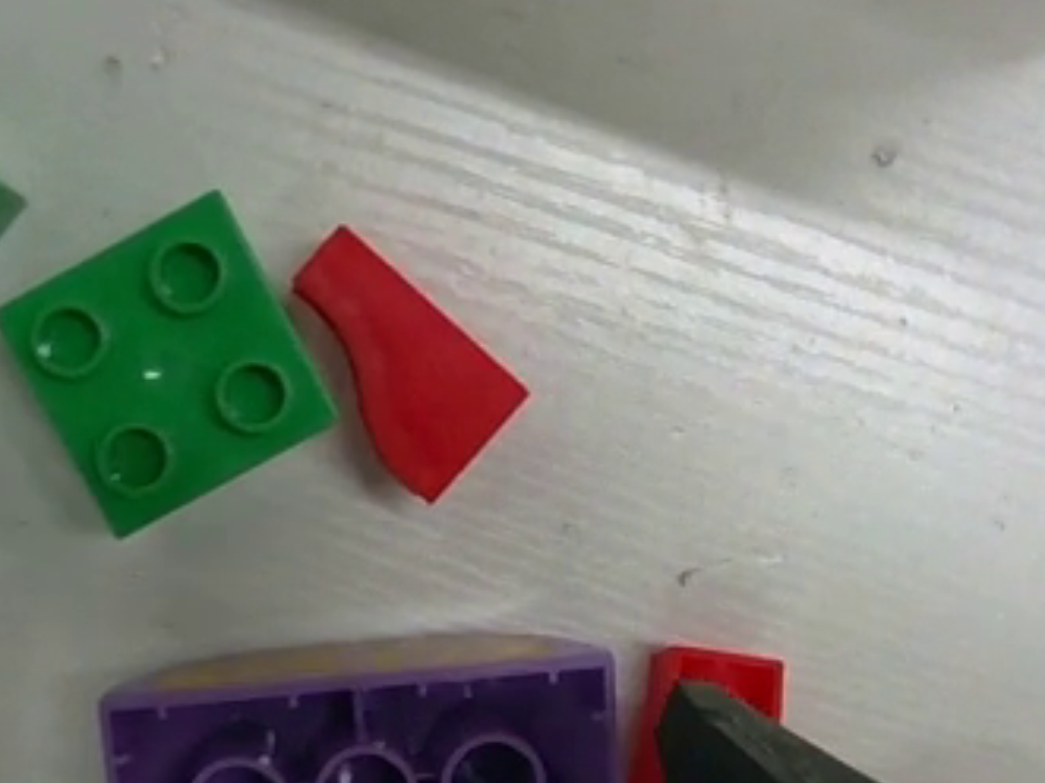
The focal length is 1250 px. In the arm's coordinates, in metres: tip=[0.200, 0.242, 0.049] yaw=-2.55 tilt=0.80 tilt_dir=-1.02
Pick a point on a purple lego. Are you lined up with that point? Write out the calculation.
Purple lego: at (367, 781)
Where the gripper would land if it went straight down: (312, 703)
Gap right in the image ~ 0.007 m
Gap up in the image ~ -0.011 m
Image right, in the arm's axes = (cos(yaw), sin(yaw)) = (cos(-2.55), sin(-2.55)) = (-0.830, -0.558)
Image up, in the arm's axes = (-sin(yaw), cos(yaw)) = (0.558, -0.830)
Move = gap right * image right + gap up * image up = 0.007 * (-0.830, -0.558) + (-0.011) * (0.558, -0.830) = (-0.012, 0.005) m
Target = tip + move = (0.200, 0.242) + (-0.012, 0.005) = (0.188, 0.247) m
Distance to move = sqrt((-0.012)**2 + 0.005**2) = 0.013 m
Lined up (within 0.02 m)? 0.013 < 0.02, so yes
